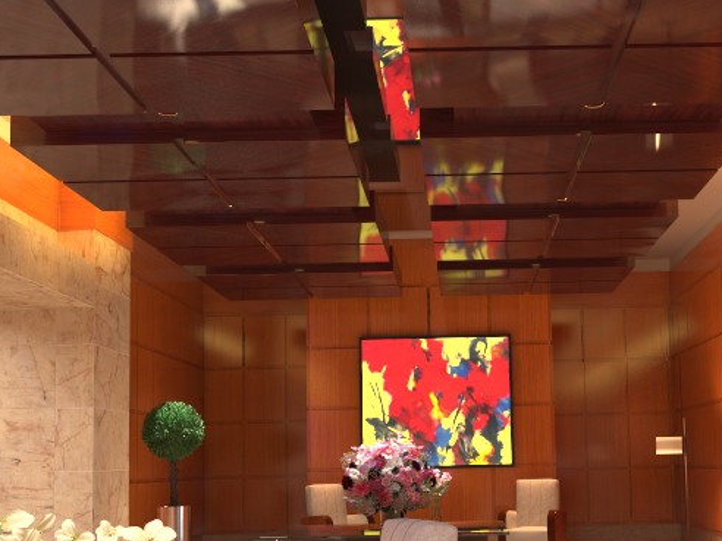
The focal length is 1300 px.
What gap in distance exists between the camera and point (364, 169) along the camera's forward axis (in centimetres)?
1020

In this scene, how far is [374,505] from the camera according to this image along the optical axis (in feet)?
28.9

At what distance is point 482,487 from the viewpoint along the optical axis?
16.7 metres

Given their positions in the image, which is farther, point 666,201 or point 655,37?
point 666,201

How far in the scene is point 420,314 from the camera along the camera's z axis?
675 inches

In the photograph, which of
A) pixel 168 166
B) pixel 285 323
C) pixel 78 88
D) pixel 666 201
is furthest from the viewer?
pixel 285 323

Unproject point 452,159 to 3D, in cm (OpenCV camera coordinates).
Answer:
(64, -77, 905)

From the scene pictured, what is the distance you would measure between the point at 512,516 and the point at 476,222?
587cm

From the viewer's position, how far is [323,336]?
1719cm

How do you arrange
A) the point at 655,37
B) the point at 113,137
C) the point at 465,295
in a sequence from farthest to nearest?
1. the point at 465,295
2. the point at 113,137
3. the point at 655,37

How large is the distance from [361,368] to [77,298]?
5654 mm

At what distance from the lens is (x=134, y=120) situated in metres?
8.42

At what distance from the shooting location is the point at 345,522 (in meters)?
16.3

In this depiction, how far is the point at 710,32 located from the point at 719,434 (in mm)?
9844

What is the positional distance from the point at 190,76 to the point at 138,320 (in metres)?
8.81

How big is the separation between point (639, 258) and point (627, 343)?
1.29 m

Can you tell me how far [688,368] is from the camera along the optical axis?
685 inches

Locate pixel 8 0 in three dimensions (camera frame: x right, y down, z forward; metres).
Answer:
(-1.57, -1.20, 6.04)

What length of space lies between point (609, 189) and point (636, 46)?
350 cm

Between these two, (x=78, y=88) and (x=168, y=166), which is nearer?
(x=78, y=88)

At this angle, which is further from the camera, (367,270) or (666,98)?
(367,270)

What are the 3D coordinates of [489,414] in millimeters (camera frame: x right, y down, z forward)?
(1673, 1873, 16813)

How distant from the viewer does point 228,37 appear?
652 centimetres
